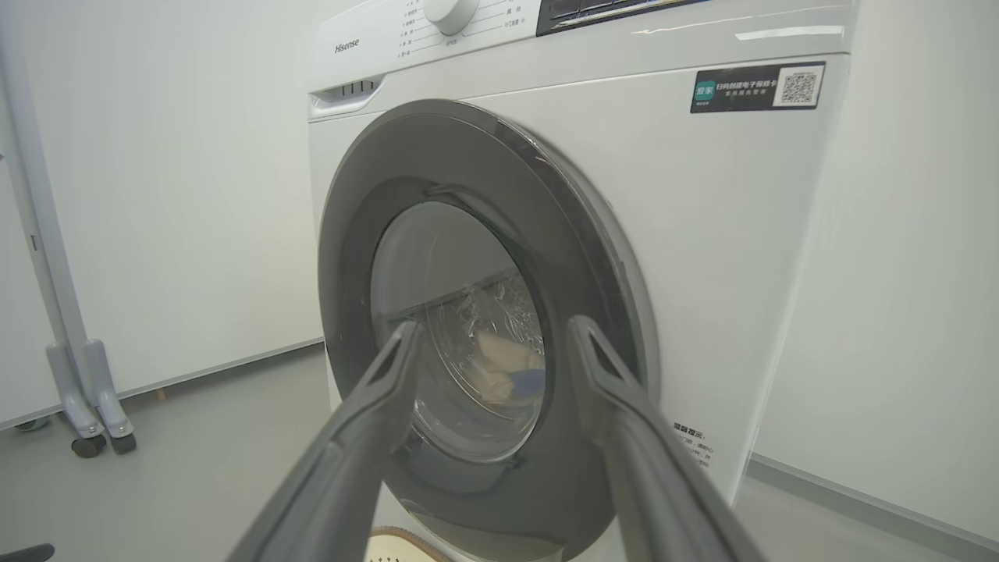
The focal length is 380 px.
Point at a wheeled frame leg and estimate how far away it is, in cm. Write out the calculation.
Position in the image: (102, 385)
Opposite edges: (86, 340), (126, 452)
Size in pixels = √((126 − 86)² + (452 − 340)²) = 119 px
True size ≈ 28.0 cm
Distance = focal length × true size / size in pixels = 380 × 28.0 / 119 = 89.4 cm
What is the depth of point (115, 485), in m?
0.762
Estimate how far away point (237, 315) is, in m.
1.183
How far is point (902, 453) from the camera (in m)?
0.701
